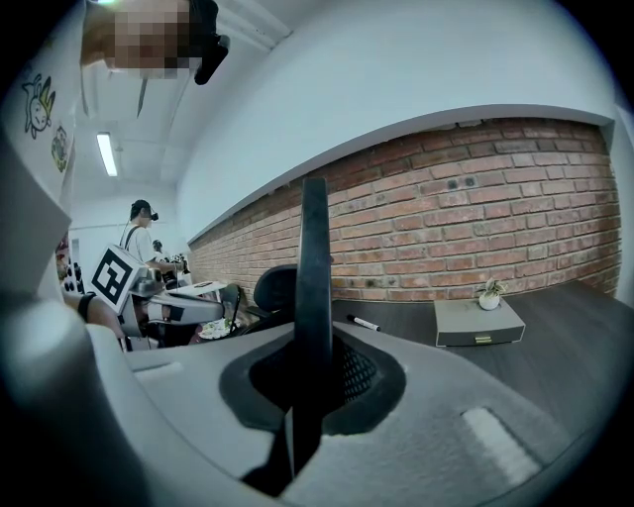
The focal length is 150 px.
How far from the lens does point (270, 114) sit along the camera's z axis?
703mm

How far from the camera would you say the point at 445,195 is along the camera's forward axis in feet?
1.434

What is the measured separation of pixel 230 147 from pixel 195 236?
139.9 centimetres

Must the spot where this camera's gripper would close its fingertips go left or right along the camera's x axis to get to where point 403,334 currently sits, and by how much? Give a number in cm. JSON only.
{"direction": "right", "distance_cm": 25.8}

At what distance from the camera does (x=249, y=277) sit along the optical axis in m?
1.203

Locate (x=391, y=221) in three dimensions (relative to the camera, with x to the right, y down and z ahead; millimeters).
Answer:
(296, -107, 562)

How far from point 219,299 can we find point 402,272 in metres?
1.708

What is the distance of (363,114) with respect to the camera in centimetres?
43.5

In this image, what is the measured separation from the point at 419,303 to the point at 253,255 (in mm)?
1112

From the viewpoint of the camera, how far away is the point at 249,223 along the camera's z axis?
43.69 inches

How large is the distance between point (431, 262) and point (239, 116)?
5.302 feet

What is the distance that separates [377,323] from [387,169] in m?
0.588

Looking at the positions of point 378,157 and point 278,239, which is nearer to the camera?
point 378,157

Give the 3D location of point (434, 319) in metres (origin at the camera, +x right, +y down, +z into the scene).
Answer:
(0.376, 0.231, 0.388)

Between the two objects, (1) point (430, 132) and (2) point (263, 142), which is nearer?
(1) point (430, 132)

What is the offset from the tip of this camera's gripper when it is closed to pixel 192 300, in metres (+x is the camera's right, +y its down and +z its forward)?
(-0.163, 0.019, 0.058)

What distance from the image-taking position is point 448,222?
17.44 inches

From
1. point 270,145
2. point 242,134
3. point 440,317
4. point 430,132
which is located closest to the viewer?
point 440,317

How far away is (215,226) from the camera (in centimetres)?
152.9

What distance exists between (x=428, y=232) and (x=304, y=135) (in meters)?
0.664

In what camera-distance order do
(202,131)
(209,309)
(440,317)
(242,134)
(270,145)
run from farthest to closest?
(202,131)
(242,134)
(270,145)
(440,317)
(209,309)

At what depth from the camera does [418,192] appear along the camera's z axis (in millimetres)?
492

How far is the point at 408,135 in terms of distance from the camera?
46.9cm

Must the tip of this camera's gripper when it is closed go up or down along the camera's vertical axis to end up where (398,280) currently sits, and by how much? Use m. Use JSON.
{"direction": "down", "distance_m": 0.081}

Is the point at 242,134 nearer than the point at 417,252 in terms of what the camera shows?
No

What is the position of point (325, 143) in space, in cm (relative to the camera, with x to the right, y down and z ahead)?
(3.1, -42.5, 53.7)

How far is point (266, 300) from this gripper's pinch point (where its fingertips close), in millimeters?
326
